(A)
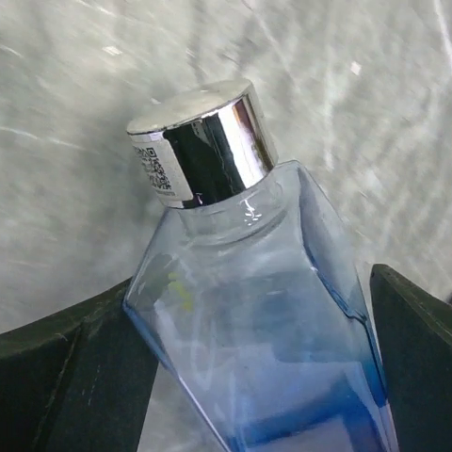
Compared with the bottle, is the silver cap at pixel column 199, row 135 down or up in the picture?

up

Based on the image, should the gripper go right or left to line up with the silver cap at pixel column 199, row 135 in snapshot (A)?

left

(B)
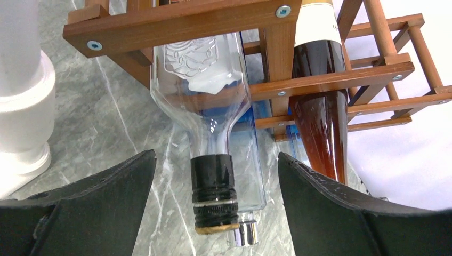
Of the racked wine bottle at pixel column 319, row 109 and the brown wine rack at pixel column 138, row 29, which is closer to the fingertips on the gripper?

the brown wine rack

